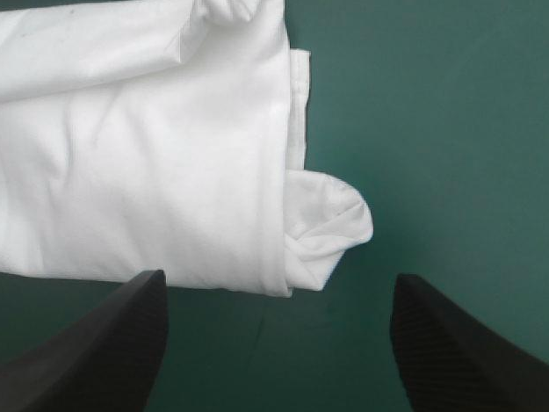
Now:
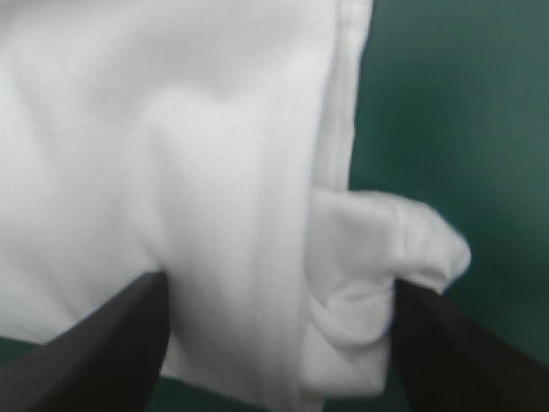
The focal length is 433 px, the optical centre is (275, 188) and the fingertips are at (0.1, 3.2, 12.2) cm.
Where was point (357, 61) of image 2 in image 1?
[304, 109]
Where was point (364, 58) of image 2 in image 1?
[308, 107]
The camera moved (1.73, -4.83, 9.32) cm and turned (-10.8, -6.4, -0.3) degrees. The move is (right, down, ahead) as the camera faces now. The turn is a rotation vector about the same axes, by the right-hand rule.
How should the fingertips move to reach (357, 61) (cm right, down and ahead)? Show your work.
Match in image 1: (304, 109)
Lens distortion: small
Corrected for the turn = (304, 109) rotated by (10.8, 6.4, 0.3) degrees = (357, 19)
Shift in y = 19 - 61 = -42 px
Pixels from centre = 19 - 188 = -169 px
Depth = (focal length × move down - pixels from centre × move ahead) / shift = (433 × (-4.83) - (-169) × 9.32) / (-42) = (-2091.39 - (-1575.08)) / (-42) = -516.31 / (-42) = 12.3 cm
Right of the camera = (x - centre x) × depth / focal length = (357 - 275) × 12.3 / 433 = 2.3 cm
Down from the camera = (y - centre y) × depth / focal length = (61 - 188) × 12.3 / 433 = -3.6 cm
Offset = (right, down, depth) - fingertips = (2.3, -3.6, 12.3) - (0.1, 3.2, 12.2) = (2.2, -6.8, 0.1) cm
Is that point where the fingertips would close? no
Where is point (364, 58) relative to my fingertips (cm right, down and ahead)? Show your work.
Match in image 1: (308, 107)
Lens distortion: small
Corrected for the turn = (308, 107) rotated by (10.8, 6.4, 0.3) degrees = (361, 17)
Shift in y = 17 - 58 = -41 px
Pixels from centre = 17 - 188 = -171 px
Depth = (focal length × move down - pixels from centre × move ahead) / shift = (433 × (-4.83) - (-171) × 9.32) / (-41) = (-2091.39 - (-1593.72)) / (-41) = -497.67 / (-41) = 12.1 cm
Right of the camera = (x - centre x) × depth / focal length = (364 - 275) × 12.1 / 433 = 2.5 cm
Down from the camera = (y - centre y) × depth / focal length = (58 - 188) × 12.1 / 433 = -3.6 cm
Offset = (right, down, depth) - fingertips = (2.5, -3.6, 12.1) - (0.1, 3.2, 12.2) = (2.4, -6.8, -0.1) cm
Is that point where the fingertips would close? no
